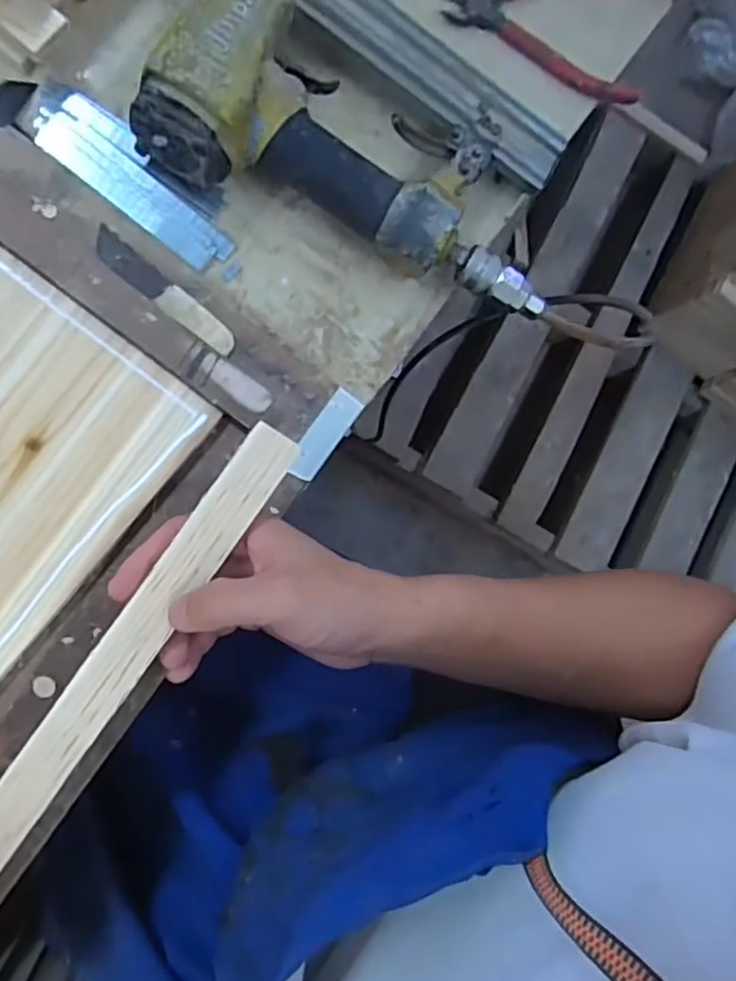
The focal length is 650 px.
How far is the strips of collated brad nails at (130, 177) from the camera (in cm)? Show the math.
Opposite edges: (35, 97), (232, 255)
True size across the view ≈ 15.4 cm
Size in pixels = √((232 − 35)² + (255 − 97)²) = 253 px
Depth = focal length × true size ÷ size in pixels = 650 × 15.4 ÷ 253 = 39.6 cm
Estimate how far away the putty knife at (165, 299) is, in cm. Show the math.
Opposite edges: (96, 237), (233, 350)
True size across the view ≈ 10.7 cm
Size in pixels = √((233 − 96)² + (350 − 237)²) = 178 px
Depth = focal length × true size ÷ size in pixels = 650 × 10.7 ÷ 178 = 39.1 cm
